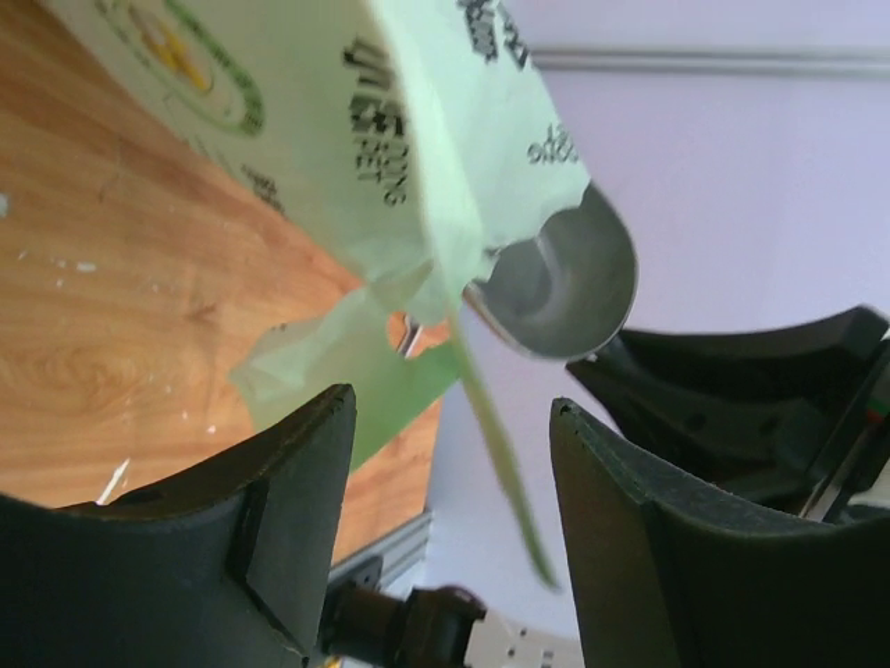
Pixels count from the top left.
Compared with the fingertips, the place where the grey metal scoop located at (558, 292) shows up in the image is higher.
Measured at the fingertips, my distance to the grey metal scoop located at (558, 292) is 12.7 cm.
